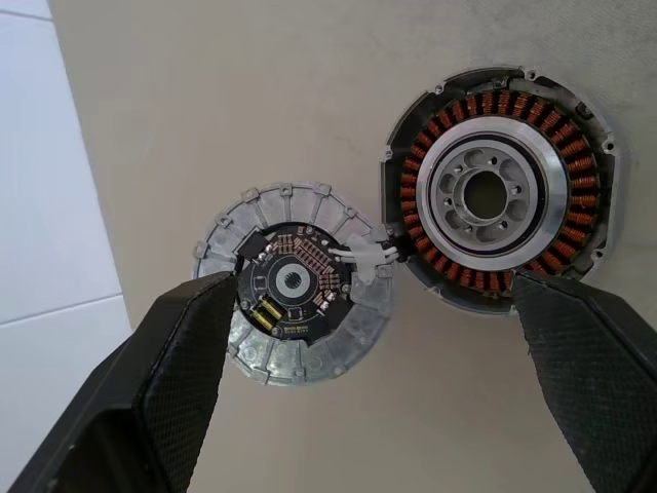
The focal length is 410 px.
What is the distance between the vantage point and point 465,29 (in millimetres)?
163

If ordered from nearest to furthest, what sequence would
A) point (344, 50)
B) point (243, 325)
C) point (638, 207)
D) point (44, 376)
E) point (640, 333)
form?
point (640, 333) < point (638, 207) < point (243, 325) < point (344, 50) < point (44, 376)

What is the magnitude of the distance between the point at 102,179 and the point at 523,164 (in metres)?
0.47

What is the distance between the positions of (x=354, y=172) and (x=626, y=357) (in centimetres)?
16.6

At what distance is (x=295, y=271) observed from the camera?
17.7cm

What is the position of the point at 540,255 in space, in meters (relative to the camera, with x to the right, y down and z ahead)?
(0.073, 0.002, 0.141)

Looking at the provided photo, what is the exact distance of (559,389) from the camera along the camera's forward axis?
0.08 meters

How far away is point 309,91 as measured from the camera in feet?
0.74

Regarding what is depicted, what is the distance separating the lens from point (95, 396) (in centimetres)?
5.6

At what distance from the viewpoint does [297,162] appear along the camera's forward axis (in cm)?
24.3

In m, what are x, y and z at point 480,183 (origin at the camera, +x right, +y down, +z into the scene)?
(0.057, -0.025, 0.152)

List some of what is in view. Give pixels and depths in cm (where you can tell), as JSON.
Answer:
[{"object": "short white wire", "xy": [341, 253]}, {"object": "spoked rotor", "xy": [420, 189], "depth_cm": 16.6}, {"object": "lid", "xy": [296, 282], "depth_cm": 17.6}]

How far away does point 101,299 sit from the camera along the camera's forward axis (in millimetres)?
510

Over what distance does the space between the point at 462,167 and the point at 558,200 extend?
1.38 inches

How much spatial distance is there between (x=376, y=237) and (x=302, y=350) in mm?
57

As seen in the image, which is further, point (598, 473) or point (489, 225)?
point (489, 225)

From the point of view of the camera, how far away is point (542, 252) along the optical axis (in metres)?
0.14

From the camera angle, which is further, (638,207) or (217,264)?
(217,264)
